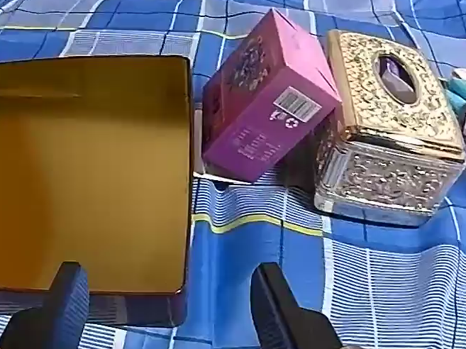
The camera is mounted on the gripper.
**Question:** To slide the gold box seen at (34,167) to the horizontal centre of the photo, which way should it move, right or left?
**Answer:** Right.

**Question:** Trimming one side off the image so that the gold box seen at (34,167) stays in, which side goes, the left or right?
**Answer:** Right.

